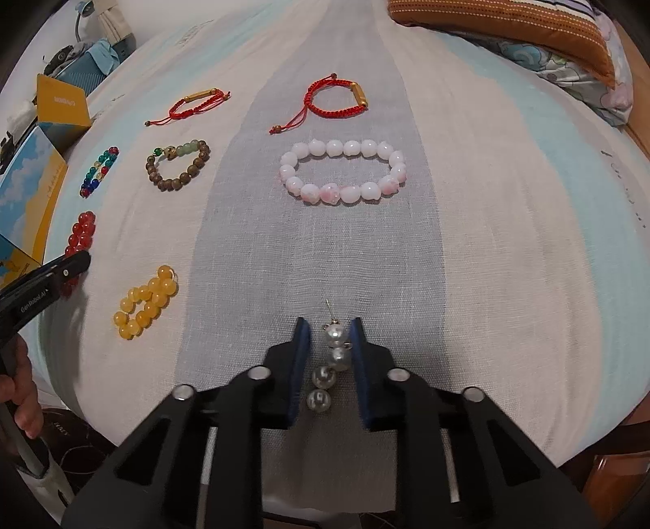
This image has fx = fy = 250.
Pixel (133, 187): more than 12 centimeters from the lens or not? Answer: Yes.
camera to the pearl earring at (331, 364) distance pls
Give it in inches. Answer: The pearl earring at (331, 364) sits about 4.3 inches away.
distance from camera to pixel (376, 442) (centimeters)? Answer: That's 9.3 centimeters.
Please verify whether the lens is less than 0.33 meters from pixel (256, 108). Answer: Yes.
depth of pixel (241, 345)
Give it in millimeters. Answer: About 114 millimeters from the camera.
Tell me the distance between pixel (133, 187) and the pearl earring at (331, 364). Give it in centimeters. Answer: I'd say 21.8 centimeters.
